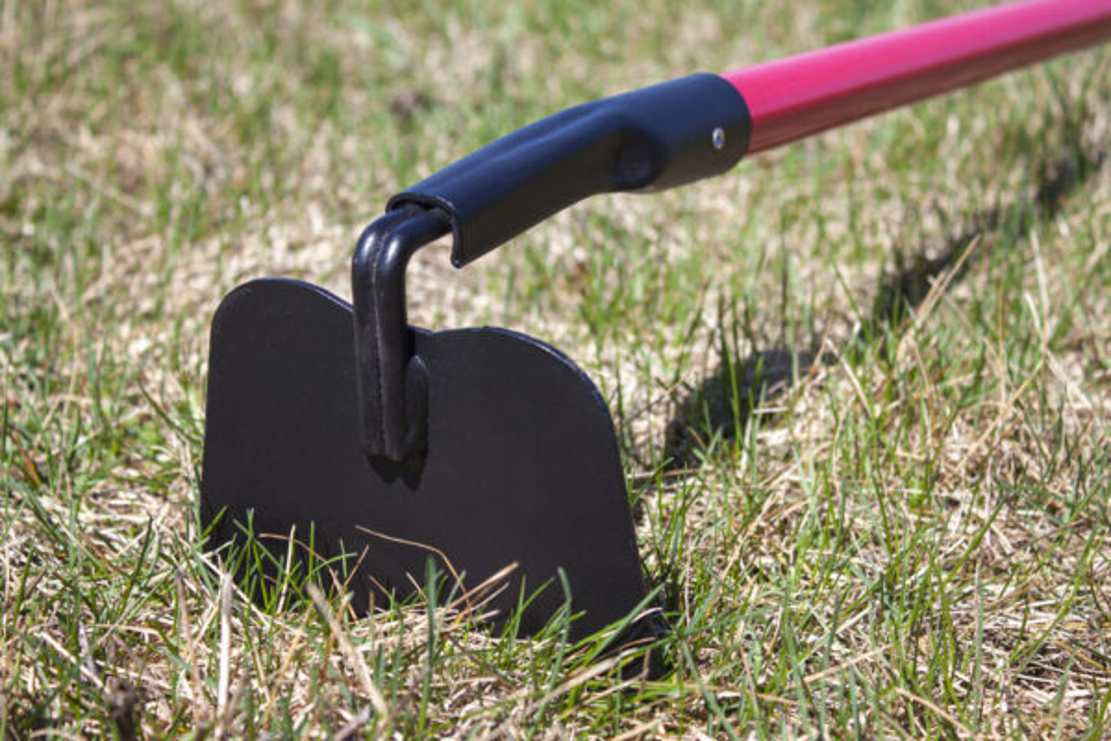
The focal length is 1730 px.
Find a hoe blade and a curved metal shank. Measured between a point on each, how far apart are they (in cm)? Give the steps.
Hoe blade: pixel (437, 506), depth ≈ 58.8 cm
Curved metal shank: pixel (391, 334), depth ≈ 56.5 cm
Gap in the image plane ≈ 6.0 cm
Depth gap = 58.8 - 56.5 = 2.3 cm
Straight-line distance = √(gap in the image plane² + depth gap²) = √(6.0² + 2.3²) = 6.4 cm
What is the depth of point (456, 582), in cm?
59.5
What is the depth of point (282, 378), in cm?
60.1
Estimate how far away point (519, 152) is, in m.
0.59
